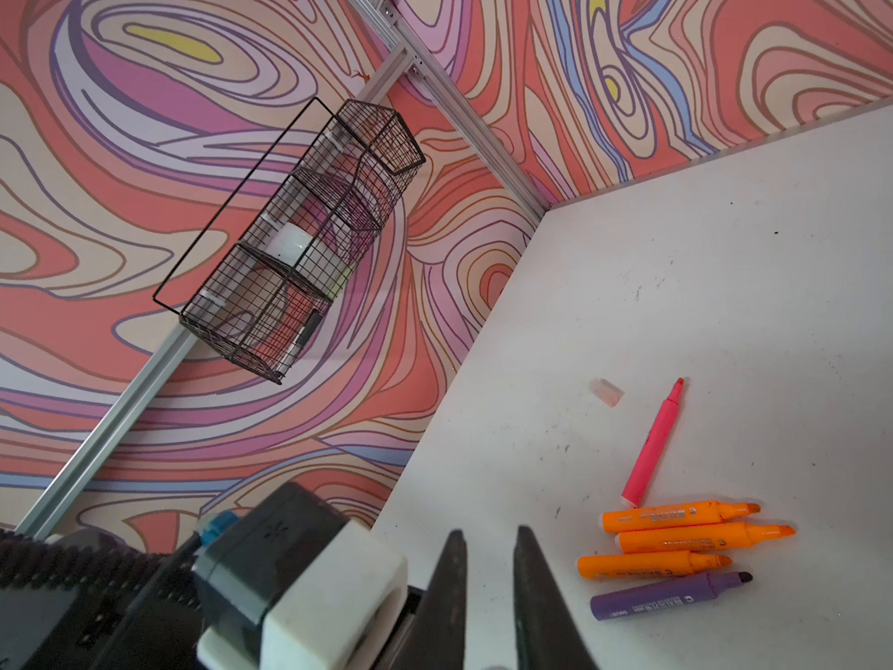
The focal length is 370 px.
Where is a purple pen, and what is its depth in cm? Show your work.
Location: (665, 598)
Edges: (591, 610), (752, 576)
Apparent size = sqrt((752 - 591)^2 + (610 - 576)^2) = 165 px
Real size ≈ 11.8 cm
Depth = focal length * real size / apparent size = 370 * 11.8 / 165 = 26.5 cm
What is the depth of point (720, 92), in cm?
47.3
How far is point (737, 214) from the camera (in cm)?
42.6
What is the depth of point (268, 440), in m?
0.593
